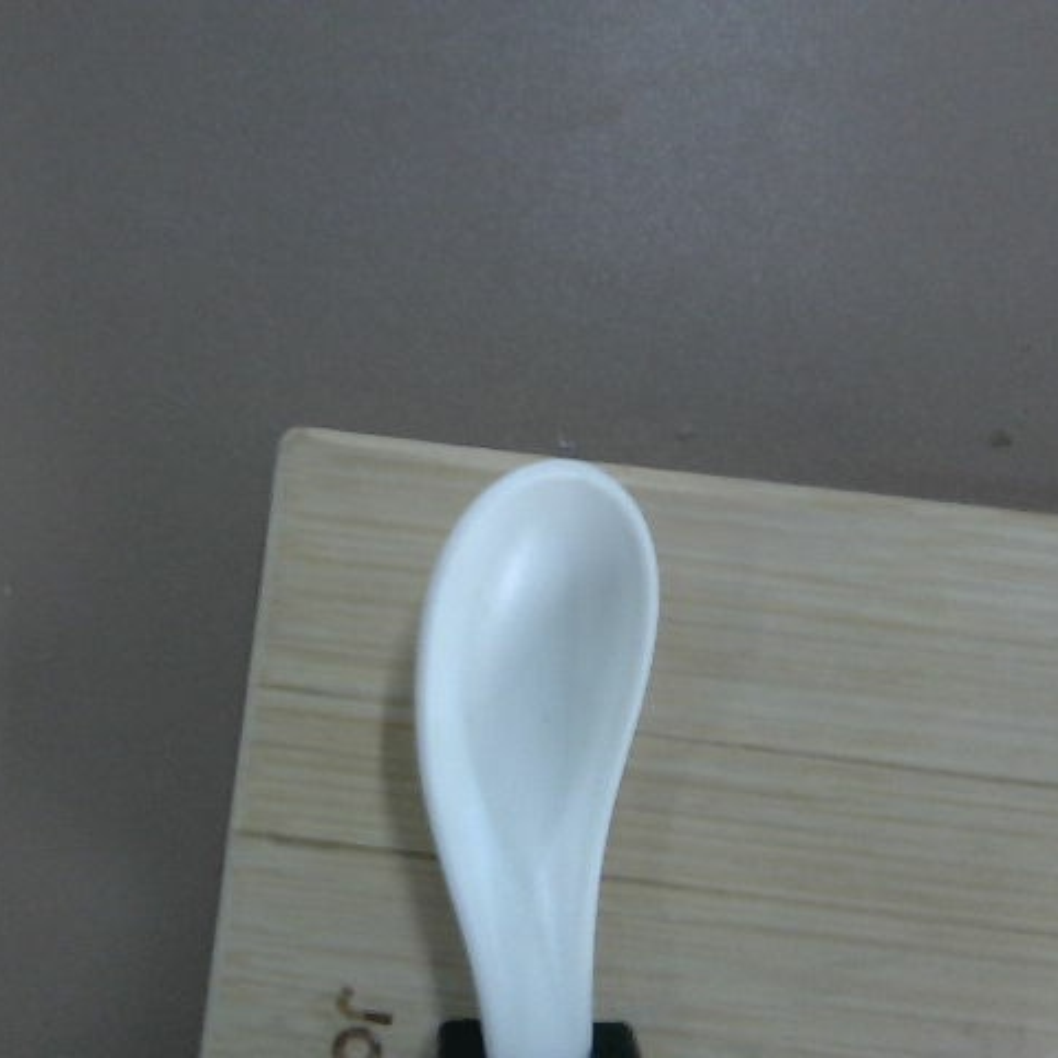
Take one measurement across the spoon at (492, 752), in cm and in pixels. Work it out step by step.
Actual span: about 3.0 cm
Edges: (418, 741), (623, 772)
Span in pixels = sqrt((623 - 418)^2 + (772 - 741)^2) = 207 px
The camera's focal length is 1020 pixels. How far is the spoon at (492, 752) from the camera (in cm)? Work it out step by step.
Distance = focal length * actual span / span in pixels = 1020 * 3.0 / 207 = 14.8 cm
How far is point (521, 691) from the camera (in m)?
0.150
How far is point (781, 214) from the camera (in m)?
0.179
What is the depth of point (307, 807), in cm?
15.7
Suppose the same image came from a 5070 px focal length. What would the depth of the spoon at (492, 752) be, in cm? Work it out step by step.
Distance = focal length * actual span / span in pixels = 5070 * 3.0 / 207 = 73.5 cm
